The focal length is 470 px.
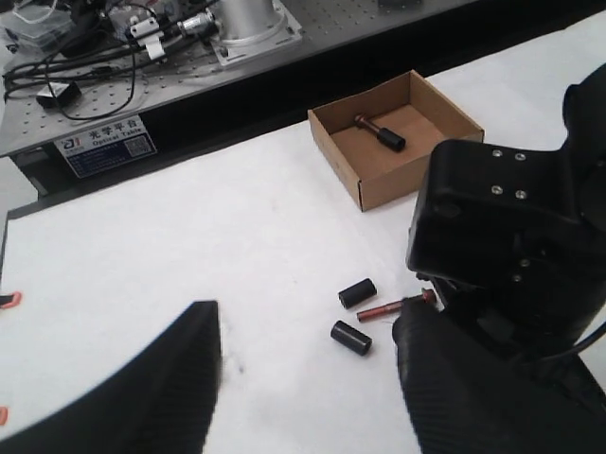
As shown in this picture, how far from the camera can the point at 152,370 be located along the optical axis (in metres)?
0.083

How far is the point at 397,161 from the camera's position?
0.558m

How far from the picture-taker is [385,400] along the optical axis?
0.379m

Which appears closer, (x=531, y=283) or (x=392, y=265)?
(x=531, y=283)

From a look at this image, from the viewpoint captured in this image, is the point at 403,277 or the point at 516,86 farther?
the point at 516,86

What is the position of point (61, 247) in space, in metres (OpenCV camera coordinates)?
(-0.287, 0.048, 0.558)

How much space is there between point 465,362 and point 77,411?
0.065 metres

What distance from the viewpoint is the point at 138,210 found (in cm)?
57.8

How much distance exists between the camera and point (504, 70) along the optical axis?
25.32 inches

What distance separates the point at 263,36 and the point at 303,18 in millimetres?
86

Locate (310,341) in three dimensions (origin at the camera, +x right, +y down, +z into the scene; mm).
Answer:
(6, 122, 424)

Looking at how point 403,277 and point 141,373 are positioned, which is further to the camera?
point 403,277

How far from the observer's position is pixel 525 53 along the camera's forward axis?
0.661 metres

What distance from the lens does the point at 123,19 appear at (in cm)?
68.6

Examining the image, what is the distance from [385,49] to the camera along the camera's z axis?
2.240 ft

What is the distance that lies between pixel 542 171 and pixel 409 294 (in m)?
0.244

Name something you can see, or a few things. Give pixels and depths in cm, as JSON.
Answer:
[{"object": "loose sleeve", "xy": [359, 292], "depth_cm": 43.1}]

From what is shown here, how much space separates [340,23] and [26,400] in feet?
1.985
